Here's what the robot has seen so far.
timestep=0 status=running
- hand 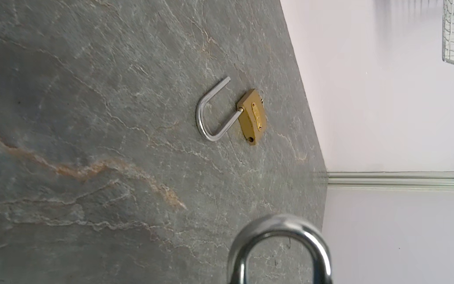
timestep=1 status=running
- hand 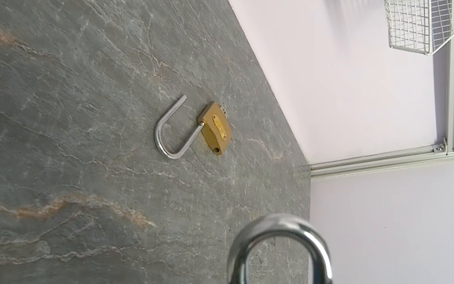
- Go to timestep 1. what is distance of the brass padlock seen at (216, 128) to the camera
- The depth is 41.2cm.
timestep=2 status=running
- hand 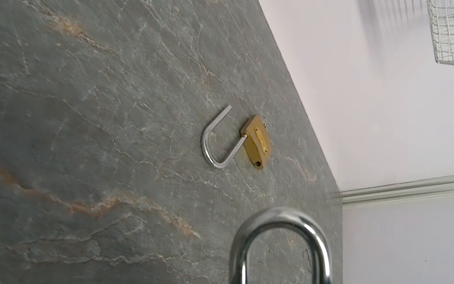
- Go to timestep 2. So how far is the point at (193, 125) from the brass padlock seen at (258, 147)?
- It comes to 10.9cm.
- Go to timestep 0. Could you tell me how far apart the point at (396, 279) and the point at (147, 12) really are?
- ~72.4cm
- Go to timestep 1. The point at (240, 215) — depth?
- The point at (240, 215) sits about 46.3cm away.
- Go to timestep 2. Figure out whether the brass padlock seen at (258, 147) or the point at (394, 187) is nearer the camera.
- The closer one is the brass padlock seen at (258, 147).
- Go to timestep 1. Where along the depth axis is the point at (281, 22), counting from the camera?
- The depth is 59.3cm.
